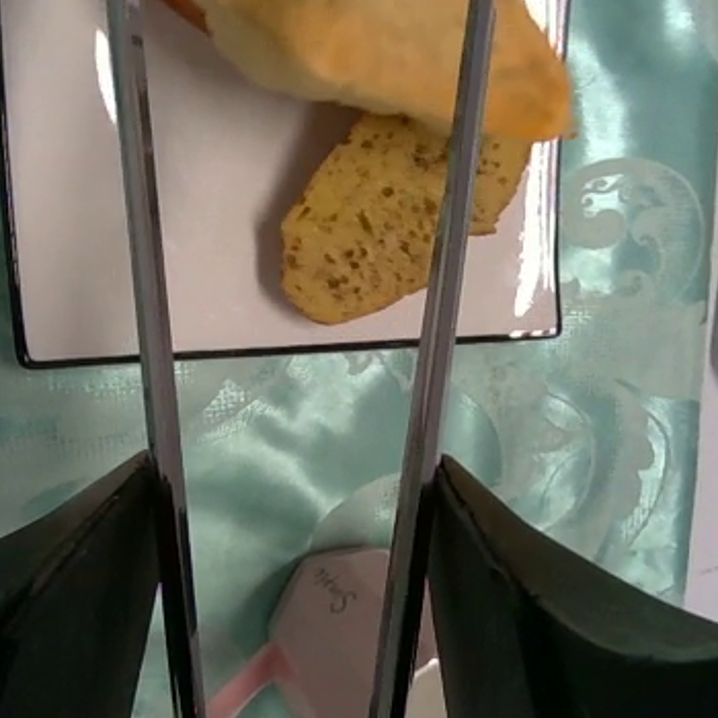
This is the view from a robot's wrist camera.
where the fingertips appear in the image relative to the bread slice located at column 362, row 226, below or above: below
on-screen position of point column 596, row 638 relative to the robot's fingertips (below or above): below
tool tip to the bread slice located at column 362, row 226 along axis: 142mm
